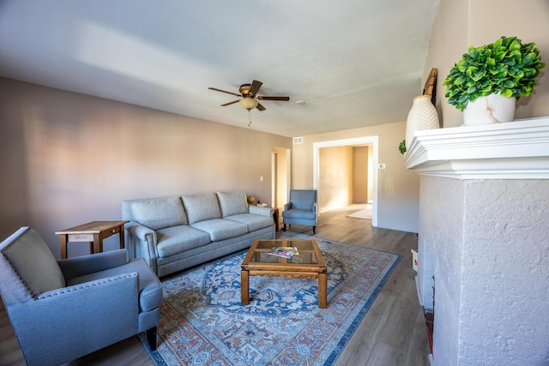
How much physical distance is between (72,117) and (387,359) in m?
4.19

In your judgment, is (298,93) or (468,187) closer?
(468,187)

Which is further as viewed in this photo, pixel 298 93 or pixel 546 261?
pixel 298 93

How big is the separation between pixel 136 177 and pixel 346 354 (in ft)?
11.3

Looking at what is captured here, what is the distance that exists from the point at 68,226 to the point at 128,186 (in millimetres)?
825

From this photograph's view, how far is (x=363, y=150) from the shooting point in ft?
27.6

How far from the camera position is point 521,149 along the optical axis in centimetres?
59

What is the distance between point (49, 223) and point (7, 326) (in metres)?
1.20

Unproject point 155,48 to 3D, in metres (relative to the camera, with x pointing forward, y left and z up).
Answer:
(1.77, 1.05, 1.19)

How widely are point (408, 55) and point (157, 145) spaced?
3.60m

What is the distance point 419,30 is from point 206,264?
3398mm

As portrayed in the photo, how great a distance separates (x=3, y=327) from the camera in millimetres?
1670

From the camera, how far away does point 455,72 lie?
71 cm

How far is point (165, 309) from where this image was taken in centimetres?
190

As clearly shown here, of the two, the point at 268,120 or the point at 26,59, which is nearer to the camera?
the point at 26,59

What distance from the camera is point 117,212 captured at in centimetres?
297

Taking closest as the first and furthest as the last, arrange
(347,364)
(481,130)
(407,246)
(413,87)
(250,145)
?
(481,130)
(347,364)
(413,87)
(407,246)
(250,145)

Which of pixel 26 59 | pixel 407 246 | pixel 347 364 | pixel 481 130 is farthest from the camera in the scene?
pixel 407 246

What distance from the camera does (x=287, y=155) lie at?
6.15 meters

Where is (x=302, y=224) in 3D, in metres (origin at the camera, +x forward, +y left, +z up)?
(4.24, -0.59, -0.87)

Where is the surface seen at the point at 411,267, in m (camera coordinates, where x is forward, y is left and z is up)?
(2.69, -1.84, -1.13)

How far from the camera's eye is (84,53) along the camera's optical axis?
1.82m

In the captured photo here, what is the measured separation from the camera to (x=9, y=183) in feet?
7.36
